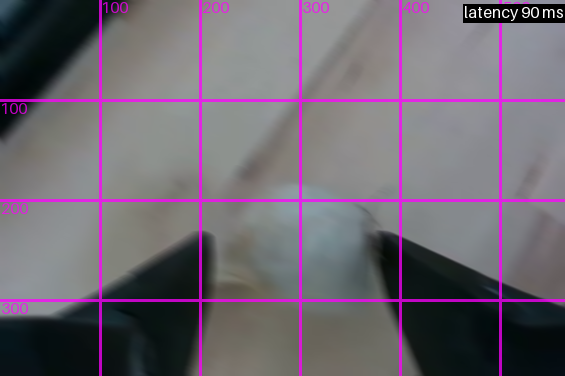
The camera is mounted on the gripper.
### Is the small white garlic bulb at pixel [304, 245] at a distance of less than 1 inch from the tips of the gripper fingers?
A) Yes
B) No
A)

